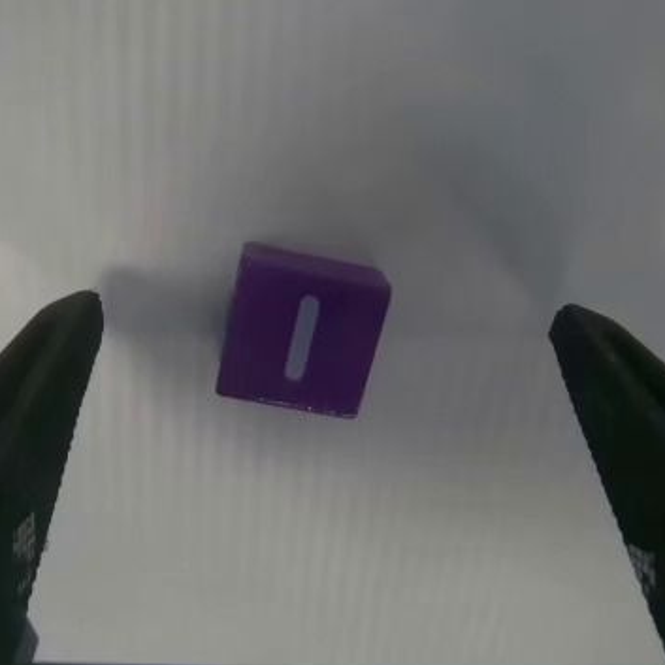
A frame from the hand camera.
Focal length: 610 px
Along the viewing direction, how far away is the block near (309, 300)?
11.6 centimetres.
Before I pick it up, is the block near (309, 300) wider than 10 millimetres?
Yes.
